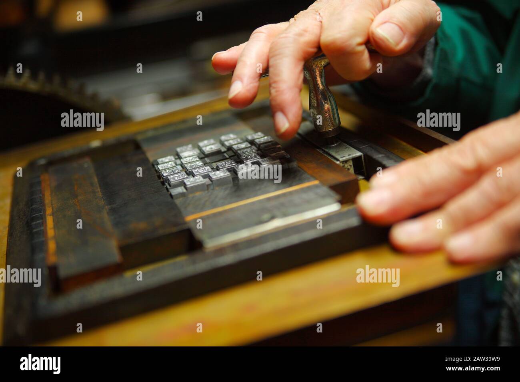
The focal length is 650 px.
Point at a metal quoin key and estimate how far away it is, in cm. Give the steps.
Location: (320, 100)
Endpoints: (309, 59), (334, 144)
Span in the image = sqrt((334 - 309)^2 + (144 - 59)^2) = 89 px
Actual span ≈ 7.3 cm
Distance = focal length * actual span / span in the image = 650 * 7.3 / 89 = 53.3 cm
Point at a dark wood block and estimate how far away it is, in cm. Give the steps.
Location: (64, 231)
Endpoints: (67, 162), (87, 282)
Span in the image = sqrt((87 - 67)^2 + (282 - 162)^2) = 122 px
Actual span ≈ 8.4 cm
Distance = focal length * actual span / span in the image = 650 * 8.4 / 122 = 44.8 cm
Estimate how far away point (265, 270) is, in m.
0.413
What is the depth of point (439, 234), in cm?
40.5
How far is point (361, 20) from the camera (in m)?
0.503
